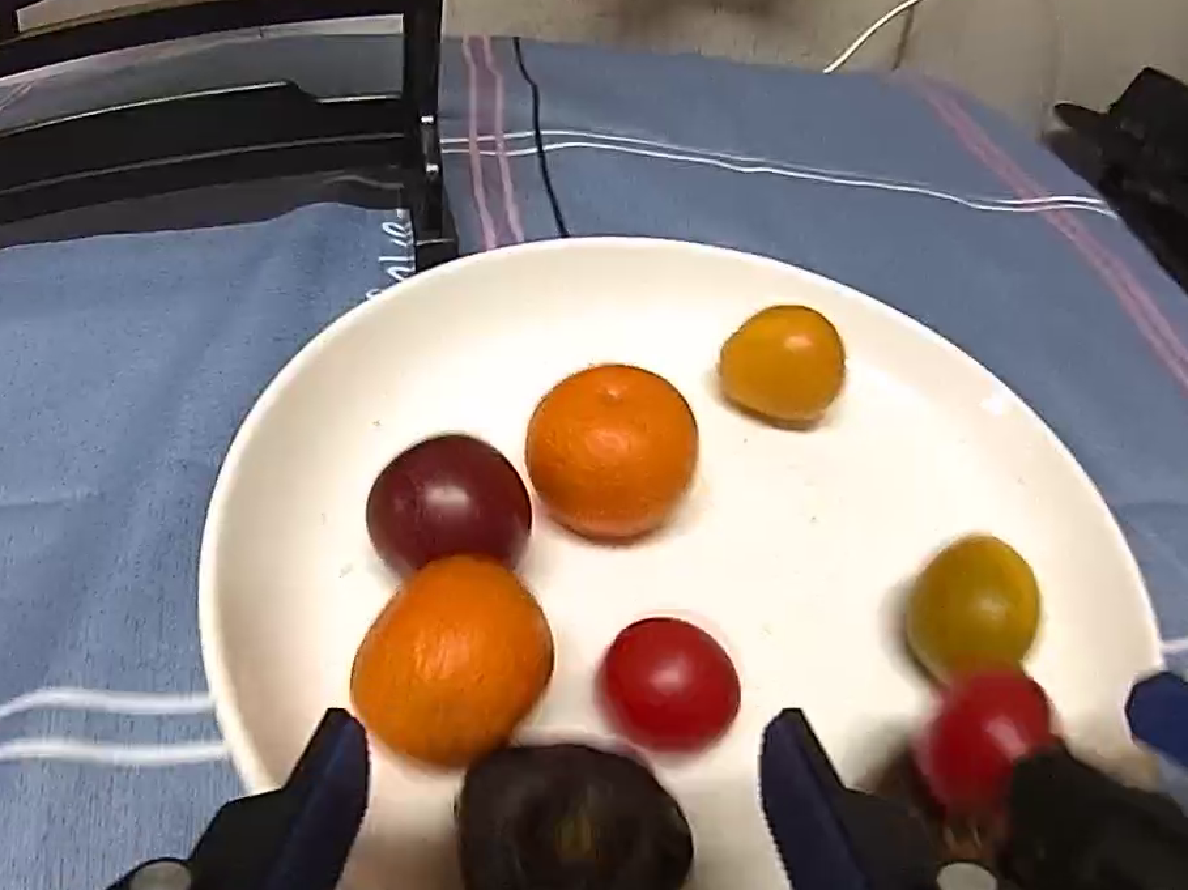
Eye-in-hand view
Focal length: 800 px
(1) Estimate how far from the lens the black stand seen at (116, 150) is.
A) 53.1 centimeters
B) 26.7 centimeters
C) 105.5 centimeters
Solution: B
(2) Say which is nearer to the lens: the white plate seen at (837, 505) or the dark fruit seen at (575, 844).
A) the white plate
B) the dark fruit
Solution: B
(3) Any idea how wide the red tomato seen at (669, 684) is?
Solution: 3.0 centimeters
